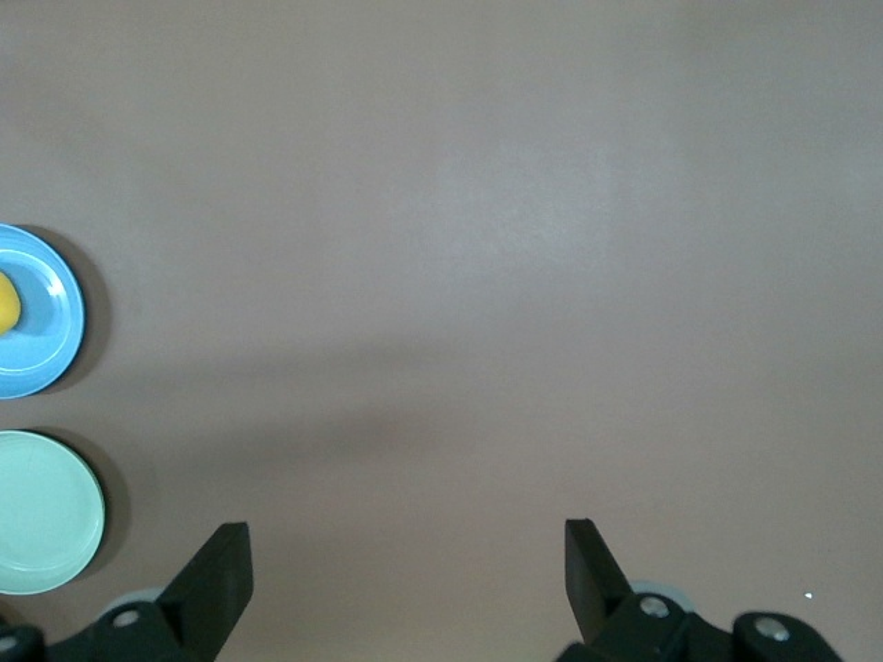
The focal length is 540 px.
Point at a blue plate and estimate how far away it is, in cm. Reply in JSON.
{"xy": [48, 319], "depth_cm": 60.2}
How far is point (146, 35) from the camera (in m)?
0.574
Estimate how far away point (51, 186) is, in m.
0.593
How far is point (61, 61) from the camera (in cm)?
57.7
